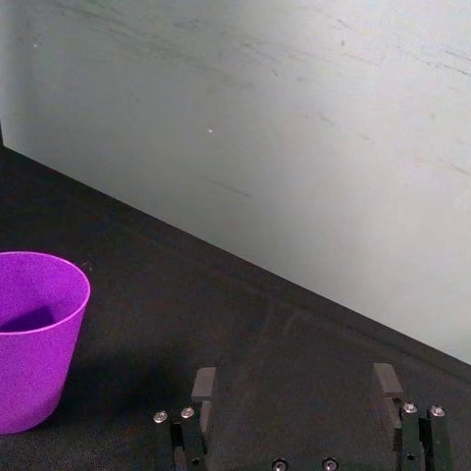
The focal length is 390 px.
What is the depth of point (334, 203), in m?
0.685
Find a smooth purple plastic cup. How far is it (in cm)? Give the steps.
Position in the image: (21, 301)
Edge pixels: (22, 252), (22, 431)
Span in the image = 431 - 252 = 179 px
Actual span: about 10.4 cm
Depth = focal length * actual span / span in the image = 390 * 10.4 / 179 = 22.7 cm
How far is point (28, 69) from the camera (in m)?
0.787
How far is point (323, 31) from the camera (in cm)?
59.3
